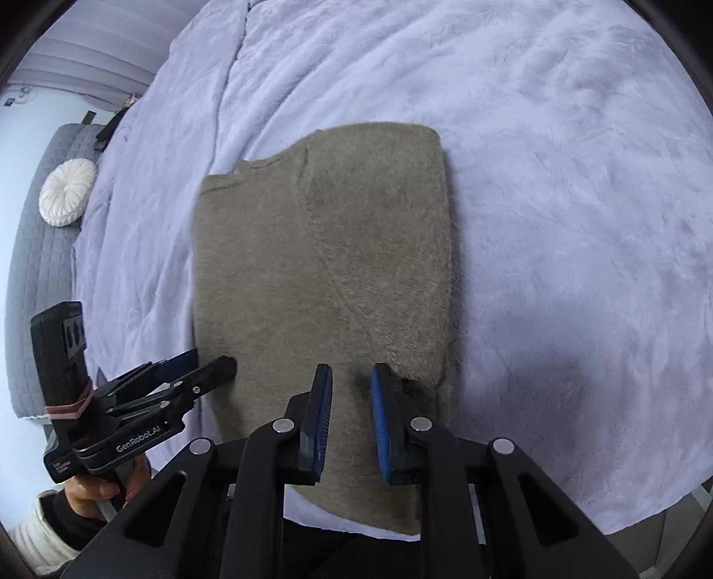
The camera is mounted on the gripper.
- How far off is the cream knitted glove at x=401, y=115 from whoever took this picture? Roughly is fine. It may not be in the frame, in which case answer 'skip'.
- skip
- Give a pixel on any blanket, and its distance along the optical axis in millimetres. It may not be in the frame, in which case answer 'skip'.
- x=557, y=223, 127 millimetres
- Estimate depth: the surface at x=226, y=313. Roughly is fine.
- 191 millimetres
